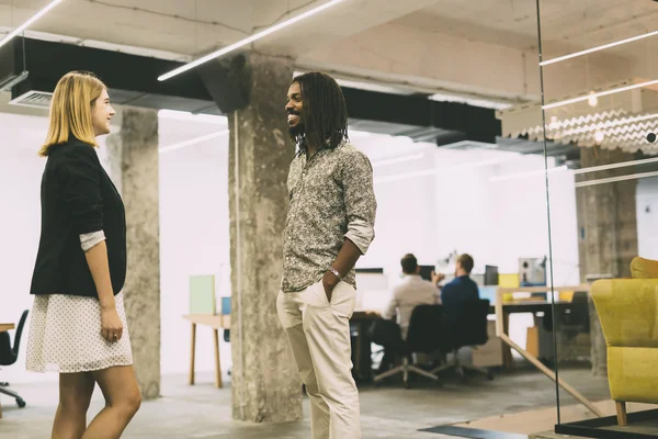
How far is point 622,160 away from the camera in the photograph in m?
3.90

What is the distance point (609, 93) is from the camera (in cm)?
396

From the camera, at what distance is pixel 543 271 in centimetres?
968

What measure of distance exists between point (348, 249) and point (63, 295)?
82 cm

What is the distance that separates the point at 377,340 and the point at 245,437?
291 centimetres

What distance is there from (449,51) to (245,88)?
2.60 m

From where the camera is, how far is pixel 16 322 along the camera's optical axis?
30.2 feet

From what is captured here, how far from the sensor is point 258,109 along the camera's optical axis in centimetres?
577

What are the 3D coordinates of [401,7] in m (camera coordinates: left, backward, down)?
(-0.47, -5.19, -1.38)

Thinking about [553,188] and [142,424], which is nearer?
[553,188]

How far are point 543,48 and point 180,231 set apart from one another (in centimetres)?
751

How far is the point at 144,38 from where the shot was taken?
19.4 feet

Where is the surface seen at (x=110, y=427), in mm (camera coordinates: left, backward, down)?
(611, -2230, 580)

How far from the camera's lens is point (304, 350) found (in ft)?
8.25

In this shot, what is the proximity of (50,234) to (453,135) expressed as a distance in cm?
694

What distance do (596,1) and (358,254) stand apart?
2.38 m

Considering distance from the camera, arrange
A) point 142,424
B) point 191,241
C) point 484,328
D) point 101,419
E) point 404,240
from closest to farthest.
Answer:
point 101,419, point 142,424, point 484,328, point 191,241, point 404,240

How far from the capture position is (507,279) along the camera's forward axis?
9.98 m

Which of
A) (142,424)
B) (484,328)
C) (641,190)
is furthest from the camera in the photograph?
(484,328)

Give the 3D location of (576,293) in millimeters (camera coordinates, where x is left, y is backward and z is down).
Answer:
(-1278, -4129, 383)

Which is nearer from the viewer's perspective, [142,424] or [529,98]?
[142,424]

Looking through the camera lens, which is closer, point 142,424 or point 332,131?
point 332,131

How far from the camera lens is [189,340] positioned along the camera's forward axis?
10.6m
